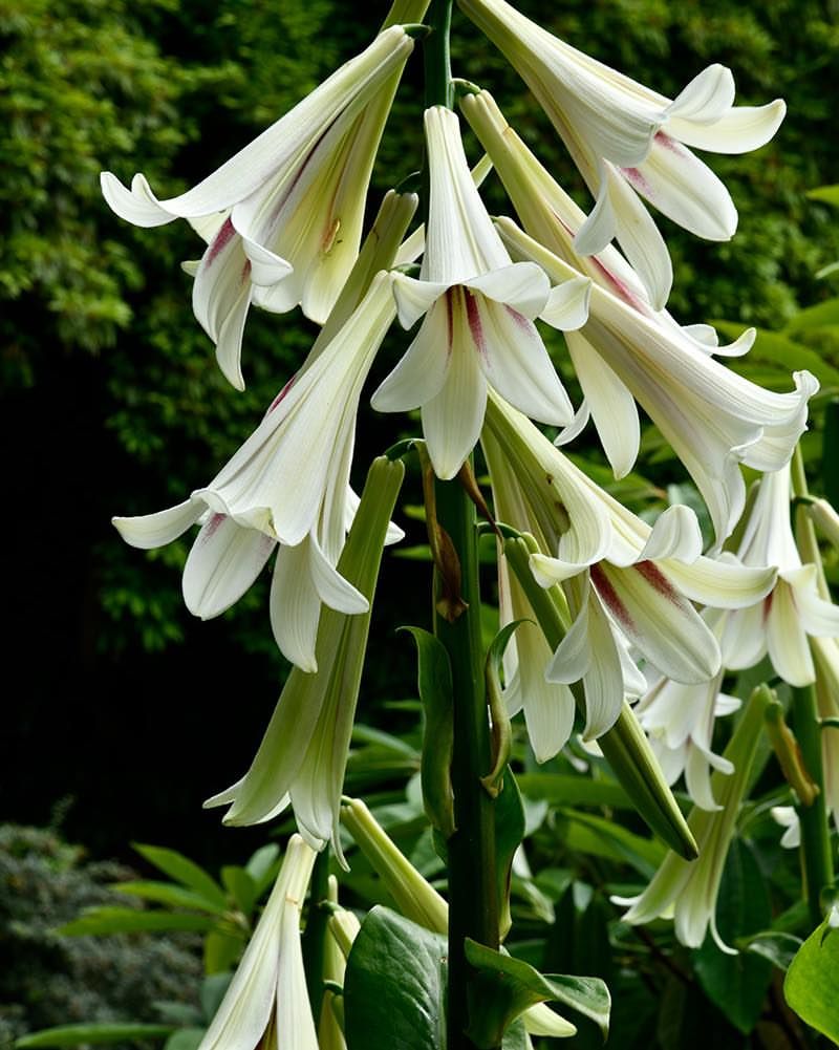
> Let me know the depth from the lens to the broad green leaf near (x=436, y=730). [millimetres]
Roughly 827 millimetres.
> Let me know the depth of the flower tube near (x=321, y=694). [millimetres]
859 millimetres, roughly.
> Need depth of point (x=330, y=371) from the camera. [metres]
I'd say 0.838 metres.
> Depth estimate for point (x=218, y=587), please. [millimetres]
I'd say 820 millimetres.
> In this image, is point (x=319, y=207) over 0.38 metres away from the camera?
Yes.
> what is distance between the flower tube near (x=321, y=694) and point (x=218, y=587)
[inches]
2.8 inches or so.
